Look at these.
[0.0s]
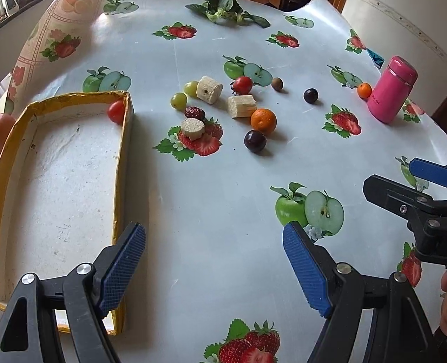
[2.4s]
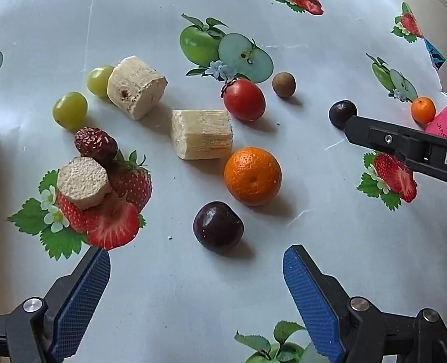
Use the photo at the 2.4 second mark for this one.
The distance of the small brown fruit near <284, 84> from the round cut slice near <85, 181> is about 17.5 centimetres.
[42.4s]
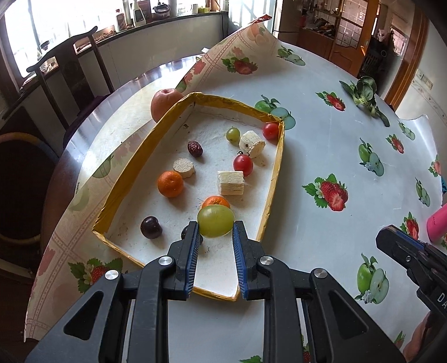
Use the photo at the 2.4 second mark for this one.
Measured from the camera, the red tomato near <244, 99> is 19.2 centimetres away.
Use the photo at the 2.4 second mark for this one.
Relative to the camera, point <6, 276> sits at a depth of 11.5 centimetres.
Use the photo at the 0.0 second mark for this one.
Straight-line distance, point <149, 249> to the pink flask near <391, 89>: 46.3 centimetres.
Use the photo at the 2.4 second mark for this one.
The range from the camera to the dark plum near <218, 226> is 14.8 centimetres.
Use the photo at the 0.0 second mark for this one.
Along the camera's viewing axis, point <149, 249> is 20.7 centimetres out.
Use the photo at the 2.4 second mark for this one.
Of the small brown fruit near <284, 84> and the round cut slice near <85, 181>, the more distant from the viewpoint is the small brown fruit.
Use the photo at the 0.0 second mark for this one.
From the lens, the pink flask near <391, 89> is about 28.3 centimetres away.
